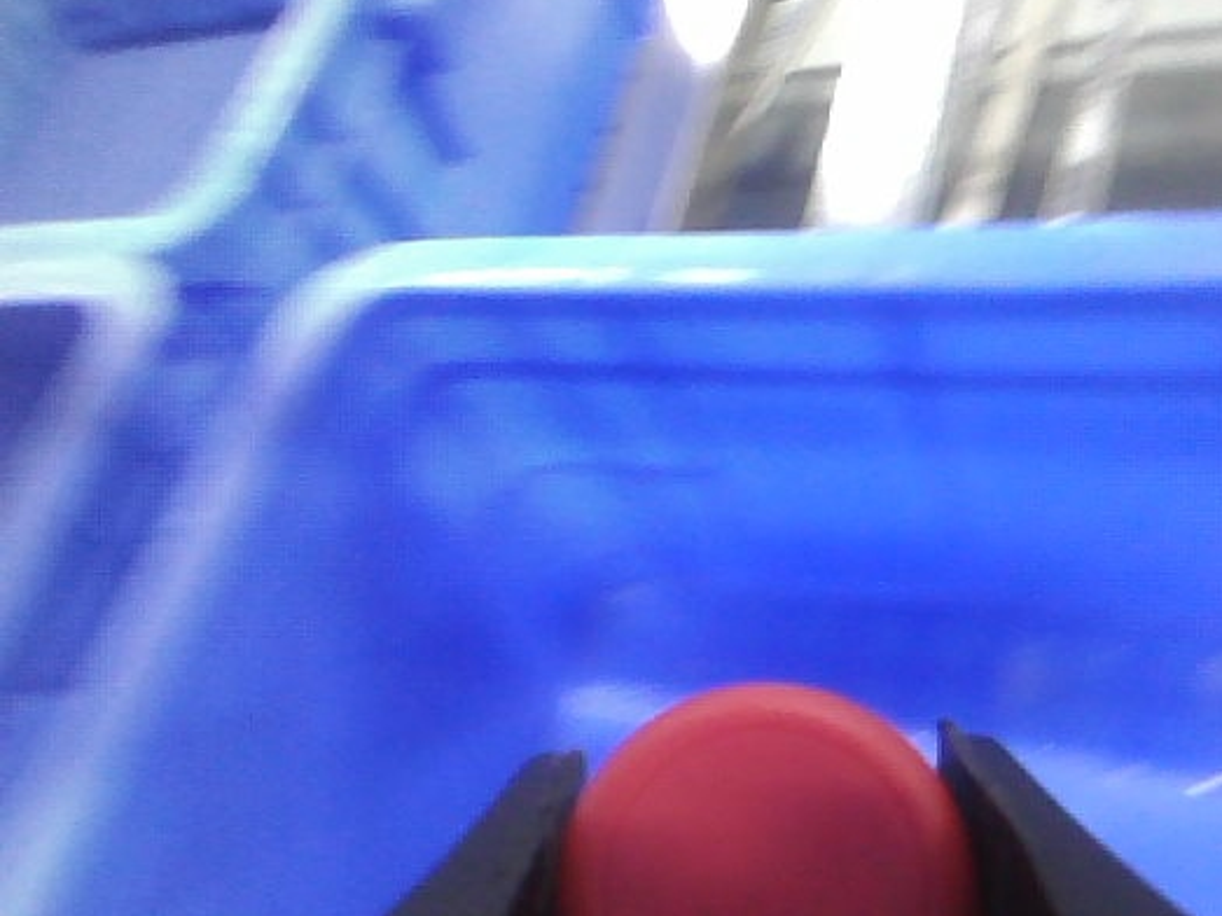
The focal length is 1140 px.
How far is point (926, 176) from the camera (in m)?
0.457
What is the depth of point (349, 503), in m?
0.271
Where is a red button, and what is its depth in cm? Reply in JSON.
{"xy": [772, 882], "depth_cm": 9.6}
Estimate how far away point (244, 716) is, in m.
0.244
